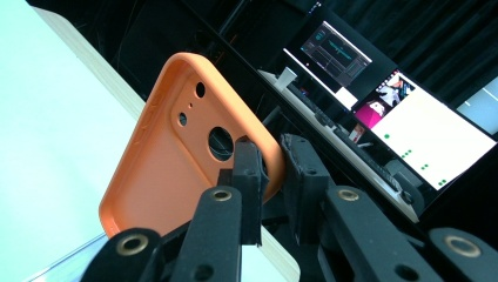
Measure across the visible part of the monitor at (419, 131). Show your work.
Physical size ≈ 33.8 cm
Edge pixels: (398, 155), (443, 104)
Size in the image = √((443 − 398)² + (155 − 104)²) = 68 px
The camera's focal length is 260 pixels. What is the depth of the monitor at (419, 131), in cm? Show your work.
Depth = focal length × physical size ÷ size in the image = 260 × 33.8 ÷ 68 = 129.2 cm
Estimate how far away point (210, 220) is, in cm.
5.8
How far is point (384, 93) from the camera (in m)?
1.43
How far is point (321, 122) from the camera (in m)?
1.29
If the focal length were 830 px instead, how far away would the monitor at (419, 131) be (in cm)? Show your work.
Depth = focal length × physical size ÷ size in the image = 830 × 33.8 ÷ 68 = 412.6 cm
